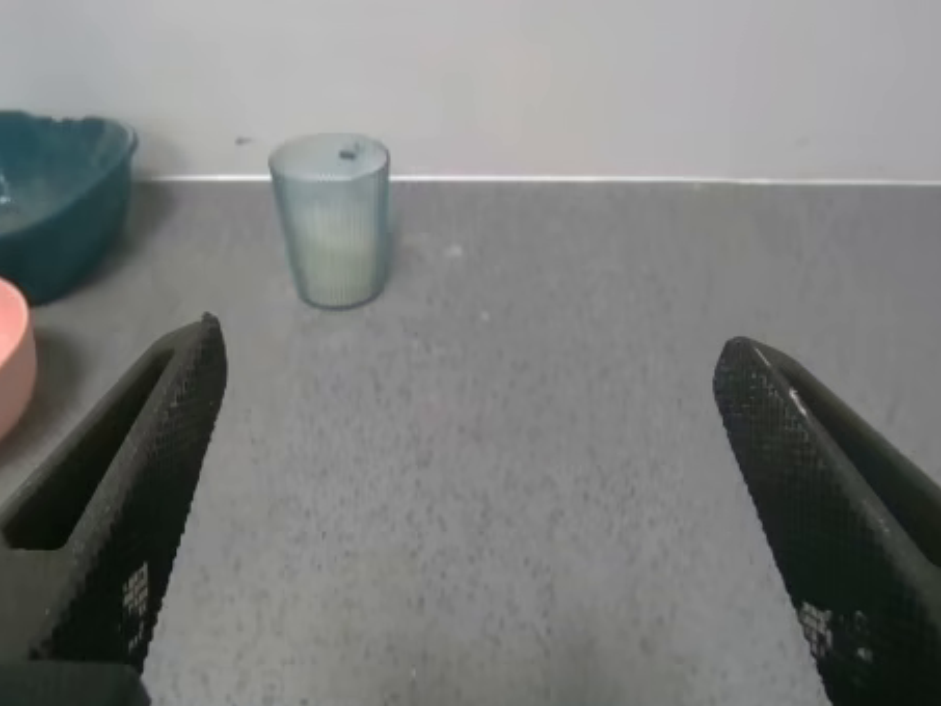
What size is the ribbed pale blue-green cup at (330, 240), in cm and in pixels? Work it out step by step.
True size ~ 12.9 cm
Endpoints: (330, 133), (330, 308)
Apparent size = 308 - 133 = 175 px
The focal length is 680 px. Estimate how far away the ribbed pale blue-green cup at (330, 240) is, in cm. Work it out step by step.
Depth = focal length * true size / apparent size = 680 * 12.9 / 175 = 50.1 cm
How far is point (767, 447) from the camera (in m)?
0.11
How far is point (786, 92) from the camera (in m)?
0.62
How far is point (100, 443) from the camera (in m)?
0.09
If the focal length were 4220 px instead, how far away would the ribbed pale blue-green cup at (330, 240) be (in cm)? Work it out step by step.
Depth = focal length * true size / apparent size = 4220 * 12.9 / 175 = 311.1 cm
